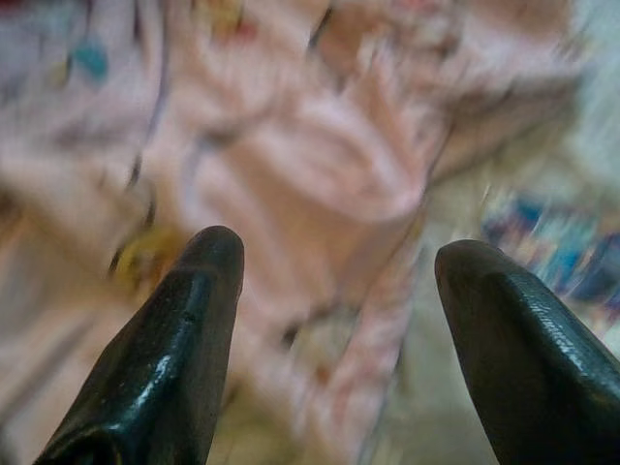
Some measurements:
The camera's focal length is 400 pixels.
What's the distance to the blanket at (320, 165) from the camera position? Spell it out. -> Thirty-one centimetres.
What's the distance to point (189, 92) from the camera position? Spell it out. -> Forty-one centimetres.
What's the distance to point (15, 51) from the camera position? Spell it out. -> Thirty-five centimetres.
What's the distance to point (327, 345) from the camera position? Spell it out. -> Thirty centimetres.
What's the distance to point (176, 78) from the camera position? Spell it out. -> Forty-two centimetres.
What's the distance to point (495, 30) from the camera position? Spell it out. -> Fifty-two centimetres.
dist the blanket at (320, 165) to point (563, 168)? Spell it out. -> Thirty centimetres.
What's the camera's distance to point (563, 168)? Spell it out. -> Forty-three centimetres.
